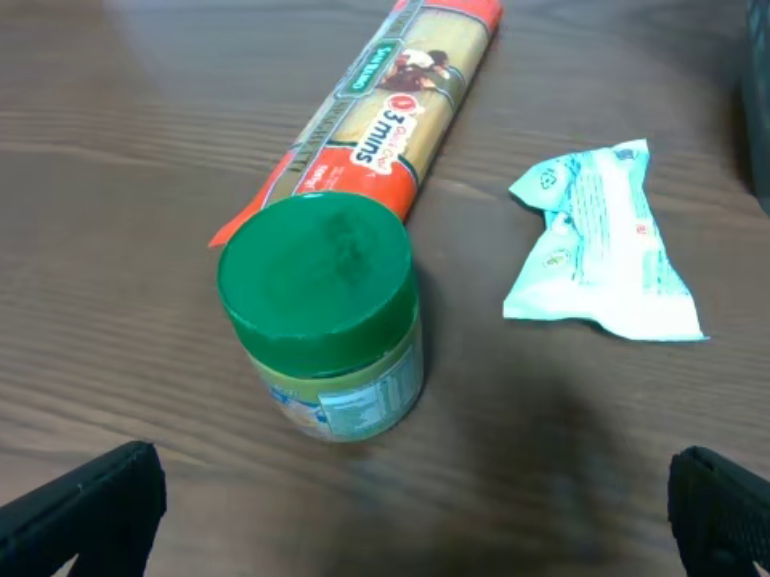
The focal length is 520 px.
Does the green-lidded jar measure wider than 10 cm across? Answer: no
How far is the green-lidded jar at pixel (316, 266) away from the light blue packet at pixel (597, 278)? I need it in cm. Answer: 12.2 cm
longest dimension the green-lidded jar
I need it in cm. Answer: 9.5 cm
